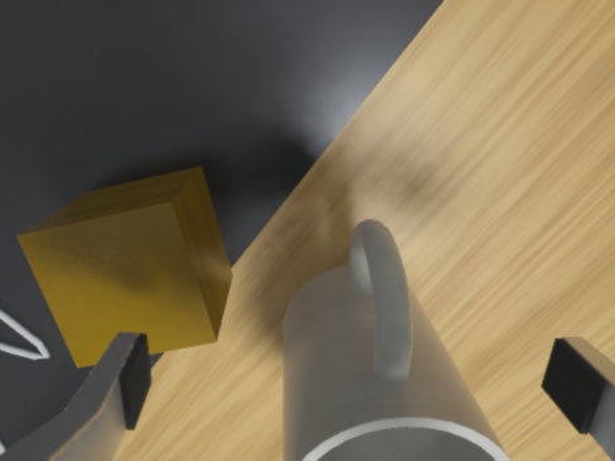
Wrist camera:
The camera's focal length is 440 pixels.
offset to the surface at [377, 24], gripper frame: 1 inch to the right, 3 inches up and 3 inches forward
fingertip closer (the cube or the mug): the mug
